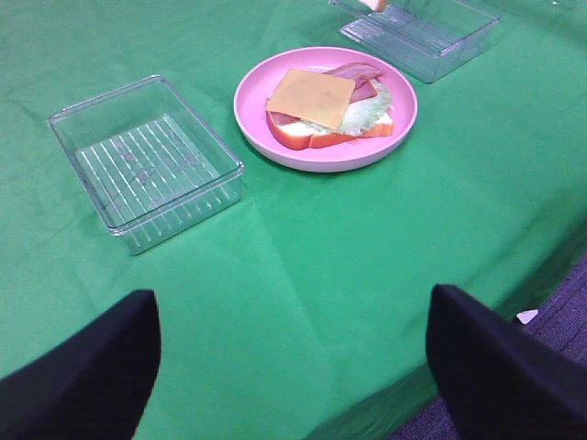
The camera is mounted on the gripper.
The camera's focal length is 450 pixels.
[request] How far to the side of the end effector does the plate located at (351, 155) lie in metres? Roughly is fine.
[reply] right by 0.07
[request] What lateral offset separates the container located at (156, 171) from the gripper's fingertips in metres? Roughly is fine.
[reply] left by 0.14
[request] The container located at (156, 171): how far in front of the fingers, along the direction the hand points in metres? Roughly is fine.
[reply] 0.37
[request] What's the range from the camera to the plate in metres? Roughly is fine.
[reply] 0.50
